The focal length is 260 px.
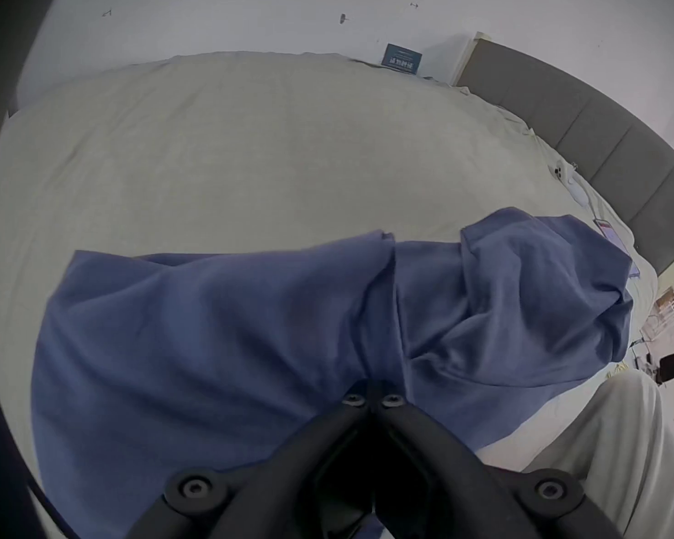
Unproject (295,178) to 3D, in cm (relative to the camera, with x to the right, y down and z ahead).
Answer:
(-3.8, -8.1, 22.4)

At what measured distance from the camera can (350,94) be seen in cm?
41.0

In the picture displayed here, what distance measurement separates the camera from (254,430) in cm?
10.8

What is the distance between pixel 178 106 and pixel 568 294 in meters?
0.48

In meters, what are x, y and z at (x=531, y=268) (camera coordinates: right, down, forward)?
(0.133, 0.000, 0.144)

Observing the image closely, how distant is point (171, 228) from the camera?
0.542 ft

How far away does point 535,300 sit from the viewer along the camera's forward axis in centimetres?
14.0

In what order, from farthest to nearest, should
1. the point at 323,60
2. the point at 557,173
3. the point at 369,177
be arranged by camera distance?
1. the point at 323,60
2. the point at 557,173
3. the point at 369,177

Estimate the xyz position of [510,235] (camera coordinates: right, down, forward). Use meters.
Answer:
(0.122, -0.024, 0.154)

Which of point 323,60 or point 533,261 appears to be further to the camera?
point 323,60

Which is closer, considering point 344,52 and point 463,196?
point 463,196

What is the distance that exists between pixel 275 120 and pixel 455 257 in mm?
269

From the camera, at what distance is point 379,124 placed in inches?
13.40

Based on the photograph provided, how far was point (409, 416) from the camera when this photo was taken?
7.5 centimetres

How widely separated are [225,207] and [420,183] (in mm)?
200

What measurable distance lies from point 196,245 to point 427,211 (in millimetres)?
202

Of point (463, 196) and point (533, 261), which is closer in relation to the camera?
point (533, 261)

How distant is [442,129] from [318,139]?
0.873 feet

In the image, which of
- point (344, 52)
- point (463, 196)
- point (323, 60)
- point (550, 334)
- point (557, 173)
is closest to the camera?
point (550, 334)

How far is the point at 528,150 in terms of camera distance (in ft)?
1.64

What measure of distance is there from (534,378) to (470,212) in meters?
0.19

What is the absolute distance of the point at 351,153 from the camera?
0.888 ft

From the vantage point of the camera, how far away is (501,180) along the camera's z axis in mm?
337
